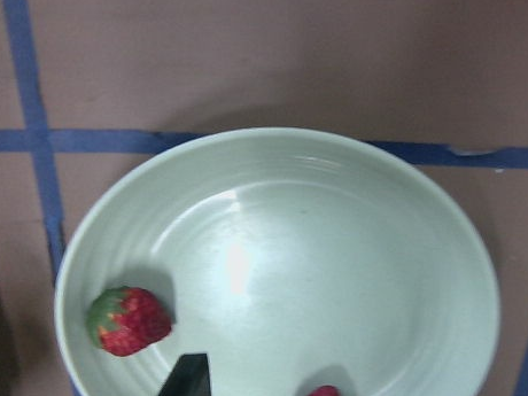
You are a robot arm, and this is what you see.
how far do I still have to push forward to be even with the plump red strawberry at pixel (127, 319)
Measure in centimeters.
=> 7.1 centimeters
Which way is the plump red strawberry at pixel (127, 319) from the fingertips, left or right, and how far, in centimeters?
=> 10.2 centimeters left
